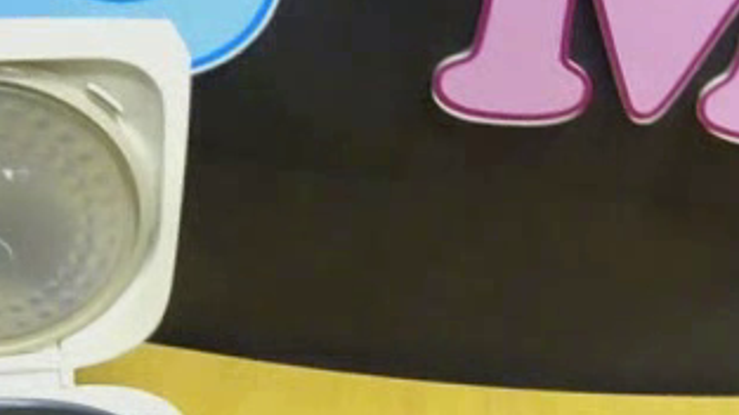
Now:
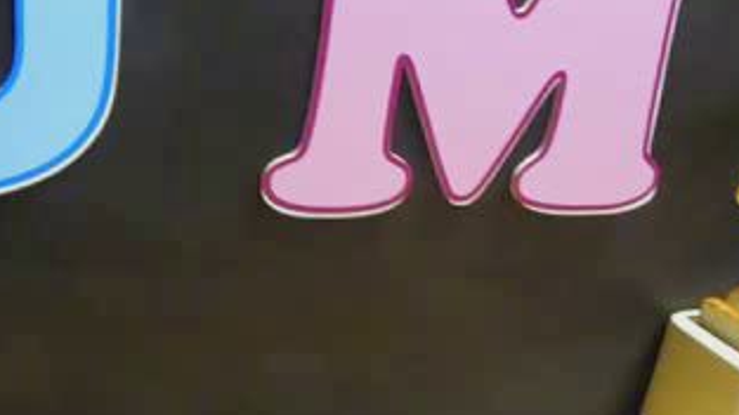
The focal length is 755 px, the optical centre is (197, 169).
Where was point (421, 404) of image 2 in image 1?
[592, 342]
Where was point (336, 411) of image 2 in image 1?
[503, 340]
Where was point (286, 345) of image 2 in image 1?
[454, 264]
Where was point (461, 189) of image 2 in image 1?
[643, 106]
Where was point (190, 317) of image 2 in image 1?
[357, 225]
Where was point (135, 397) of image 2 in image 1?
[297, 305]
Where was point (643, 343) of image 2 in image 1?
out of view
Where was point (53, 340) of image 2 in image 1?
[218, 240]
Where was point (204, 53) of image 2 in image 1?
out of view
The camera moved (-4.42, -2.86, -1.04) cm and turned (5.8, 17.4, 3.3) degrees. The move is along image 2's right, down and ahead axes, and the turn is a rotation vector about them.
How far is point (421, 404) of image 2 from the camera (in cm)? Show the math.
Same point in image 1: (592, 342)
Lens distortion: too large to triangulate
Depth ~ 67.9 cm
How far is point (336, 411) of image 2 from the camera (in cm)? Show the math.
Same point in image 1: (503, 340)
Lens distortion: too large to triangulate
Depth ~ 67.6 cm
